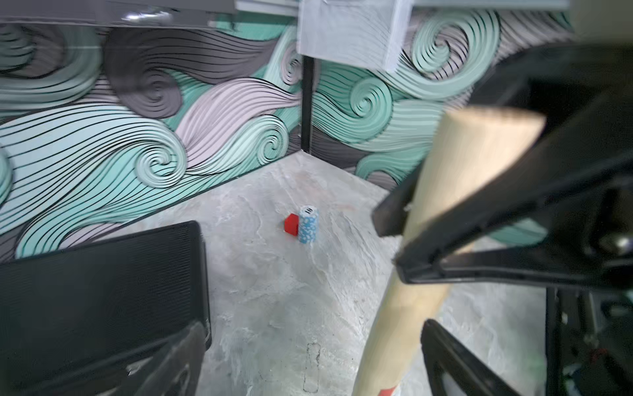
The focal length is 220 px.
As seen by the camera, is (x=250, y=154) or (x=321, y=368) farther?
(x=250, y=154)

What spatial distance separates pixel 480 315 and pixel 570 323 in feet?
0.463

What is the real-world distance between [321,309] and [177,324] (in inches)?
7.97

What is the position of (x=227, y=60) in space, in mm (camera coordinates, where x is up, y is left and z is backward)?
(327, 212, -549)

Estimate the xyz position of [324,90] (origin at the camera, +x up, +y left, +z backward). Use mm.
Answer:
(345, -37, -735)

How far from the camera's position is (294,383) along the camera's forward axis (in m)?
0.284

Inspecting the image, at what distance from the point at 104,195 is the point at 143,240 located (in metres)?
0.218

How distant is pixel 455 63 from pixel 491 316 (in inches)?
19.24

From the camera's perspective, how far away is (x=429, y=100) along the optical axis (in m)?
0.561

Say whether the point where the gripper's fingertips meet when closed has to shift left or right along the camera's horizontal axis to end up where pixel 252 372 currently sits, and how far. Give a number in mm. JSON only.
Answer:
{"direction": "left", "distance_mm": 79}

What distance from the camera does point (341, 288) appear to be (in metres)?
0.393

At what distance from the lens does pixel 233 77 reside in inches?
22.72

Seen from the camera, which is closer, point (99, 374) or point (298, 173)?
point (99, 374)

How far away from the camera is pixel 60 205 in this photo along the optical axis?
0.436 metres

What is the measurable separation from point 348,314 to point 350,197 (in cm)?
31.3

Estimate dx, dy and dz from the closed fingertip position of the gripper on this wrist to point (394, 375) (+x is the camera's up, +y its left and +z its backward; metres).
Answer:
(-0.045, -0.048, -0.035)

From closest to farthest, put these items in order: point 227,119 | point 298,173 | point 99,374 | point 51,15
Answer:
point 99,374
point 51,15
point 227,119
point 298,173

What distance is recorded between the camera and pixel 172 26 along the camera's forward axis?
0.335m

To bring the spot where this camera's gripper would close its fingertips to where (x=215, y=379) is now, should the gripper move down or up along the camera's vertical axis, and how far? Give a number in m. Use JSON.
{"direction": "down", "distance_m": 0.160}

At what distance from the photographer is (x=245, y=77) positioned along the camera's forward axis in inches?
23.68

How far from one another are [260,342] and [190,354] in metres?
0.273

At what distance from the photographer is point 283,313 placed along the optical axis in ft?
1.161

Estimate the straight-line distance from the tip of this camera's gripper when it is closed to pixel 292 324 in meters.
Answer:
0.277

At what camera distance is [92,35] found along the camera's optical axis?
378 mm

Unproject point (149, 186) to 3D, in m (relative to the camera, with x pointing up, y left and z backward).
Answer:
(0.035, 0.397, -0.539)

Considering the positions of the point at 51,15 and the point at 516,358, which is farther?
the point at 516,358

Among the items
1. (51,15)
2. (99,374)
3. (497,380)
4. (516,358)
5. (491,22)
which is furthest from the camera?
(491,22)
